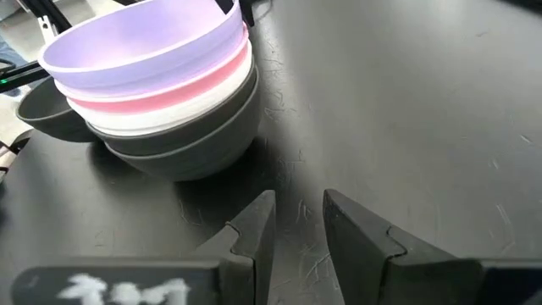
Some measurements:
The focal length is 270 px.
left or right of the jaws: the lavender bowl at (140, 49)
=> Left.
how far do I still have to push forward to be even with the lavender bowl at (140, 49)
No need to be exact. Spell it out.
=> Eighteen centimetres.
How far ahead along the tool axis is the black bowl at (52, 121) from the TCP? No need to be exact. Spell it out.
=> Nineteen centimetres.
